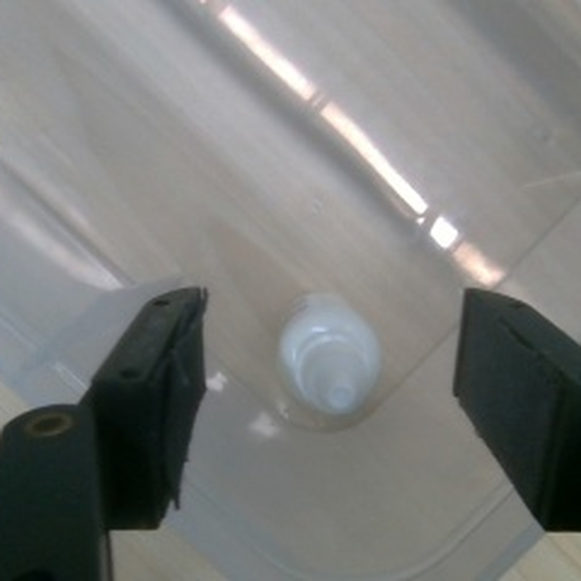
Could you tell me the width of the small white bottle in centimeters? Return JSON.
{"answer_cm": 4.1}
